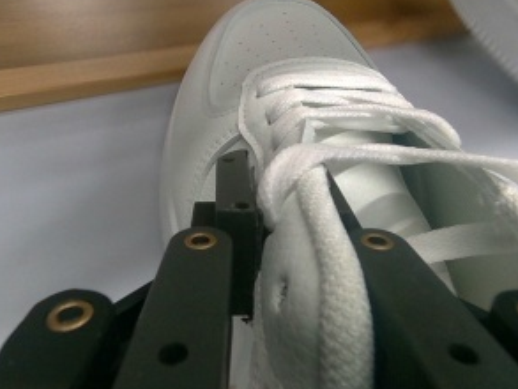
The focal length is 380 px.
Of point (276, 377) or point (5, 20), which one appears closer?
point (276, 377)

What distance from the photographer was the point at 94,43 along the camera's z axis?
219 mm

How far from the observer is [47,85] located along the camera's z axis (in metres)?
0.19

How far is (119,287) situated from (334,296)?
4.35 inches

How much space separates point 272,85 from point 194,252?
0.08 metres

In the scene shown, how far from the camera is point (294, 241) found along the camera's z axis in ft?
0.27

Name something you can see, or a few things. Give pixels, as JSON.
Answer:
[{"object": "laces", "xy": [363, 145]}]

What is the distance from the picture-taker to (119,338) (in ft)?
0.21

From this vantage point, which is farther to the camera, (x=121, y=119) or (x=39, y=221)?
(x=121, y=119)

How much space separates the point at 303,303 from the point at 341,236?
0.02 metres

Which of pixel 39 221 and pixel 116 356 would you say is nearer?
pixel 116 356

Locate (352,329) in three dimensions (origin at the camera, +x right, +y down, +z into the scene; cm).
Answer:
(1.5, 2.2, 6.4)

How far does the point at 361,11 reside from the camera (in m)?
0.32

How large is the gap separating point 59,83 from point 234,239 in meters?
0.16

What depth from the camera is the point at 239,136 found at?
124 millimetres

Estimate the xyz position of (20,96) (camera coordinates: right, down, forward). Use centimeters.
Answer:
(-11.9, -4.9, 18.3)

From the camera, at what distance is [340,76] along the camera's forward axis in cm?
15.1

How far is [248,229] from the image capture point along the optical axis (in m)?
0.08
